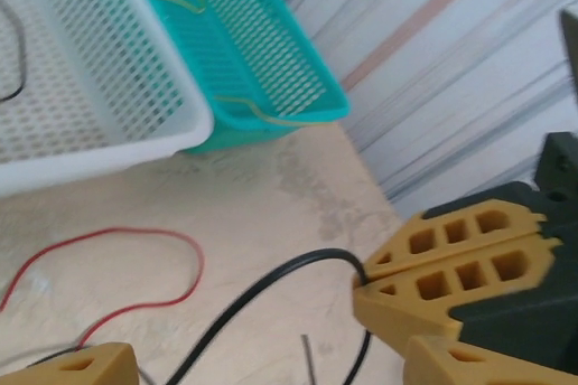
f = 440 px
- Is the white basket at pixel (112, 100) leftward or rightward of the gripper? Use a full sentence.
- Aligning the TCP with the white basket at pixel (112, 100) requires a shift to the left.
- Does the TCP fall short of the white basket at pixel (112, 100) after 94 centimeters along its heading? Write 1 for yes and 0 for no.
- 0
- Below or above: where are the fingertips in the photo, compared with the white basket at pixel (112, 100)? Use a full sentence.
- The fingertips appear below the white basket at pixel (112, 100) in the photo.
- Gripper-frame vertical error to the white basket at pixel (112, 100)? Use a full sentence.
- The gripper's vertical error to the white basket at pixel (112, 100), expressed in its own frame, is 3.5 centimeters down.
